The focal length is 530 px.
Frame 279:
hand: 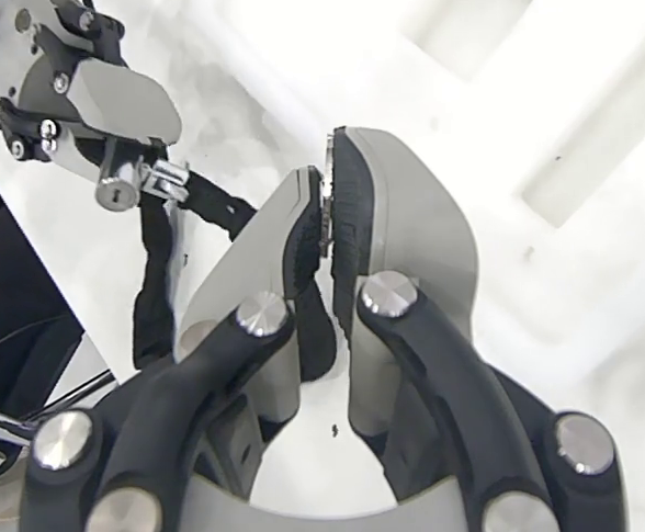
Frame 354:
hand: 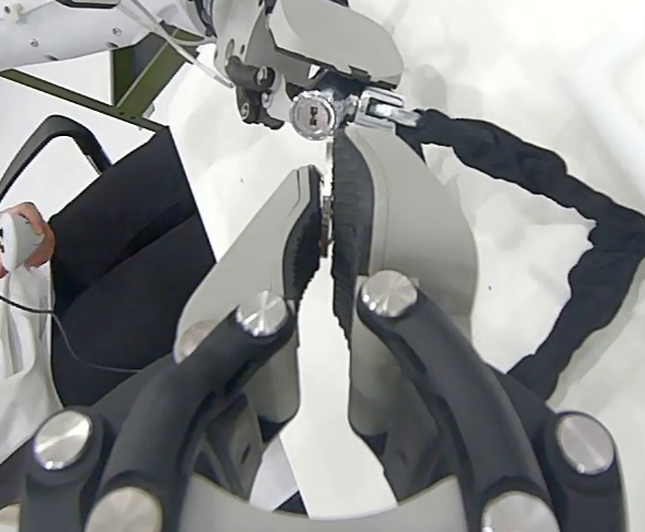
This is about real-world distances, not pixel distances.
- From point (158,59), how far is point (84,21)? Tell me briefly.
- 68.2 centimetres or so.
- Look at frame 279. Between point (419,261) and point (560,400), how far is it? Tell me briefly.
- ~18.9 centimetres
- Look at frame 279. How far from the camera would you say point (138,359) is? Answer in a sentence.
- It's 39.8 centimetres away.
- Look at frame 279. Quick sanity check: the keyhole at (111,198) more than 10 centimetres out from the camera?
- yes
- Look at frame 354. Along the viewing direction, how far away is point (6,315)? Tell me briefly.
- Approximately 71.3 centimetres.
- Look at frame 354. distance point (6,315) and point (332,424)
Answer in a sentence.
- They're about 54.2 centimetres apart.
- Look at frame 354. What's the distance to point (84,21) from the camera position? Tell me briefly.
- About 34.7 centimetres.
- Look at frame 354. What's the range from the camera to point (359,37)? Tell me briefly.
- Estimated at 20.7 centimetres.
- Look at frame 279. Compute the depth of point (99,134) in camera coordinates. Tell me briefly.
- Looks like 25.6 centimetres.
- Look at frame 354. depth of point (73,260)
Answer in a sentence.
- Point (73,260) sits about 78.9 centimetres away.
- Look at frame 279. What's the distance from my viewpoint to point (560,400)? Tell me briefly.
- 24.9 centimetres from the camera.
